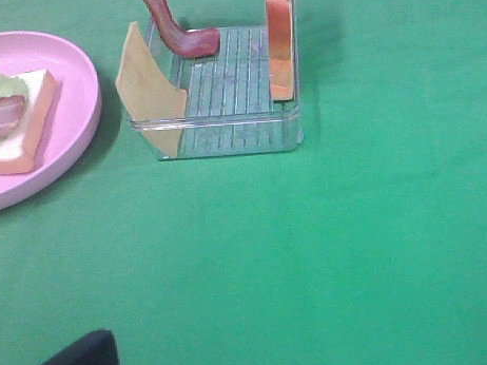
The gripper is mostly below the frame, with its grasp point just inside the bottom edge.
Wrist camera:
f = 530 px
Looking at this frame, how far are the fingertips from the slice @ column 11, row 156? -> The distance separating the slice @ column 11, row 156 from the fingertips is 39.0 cm.
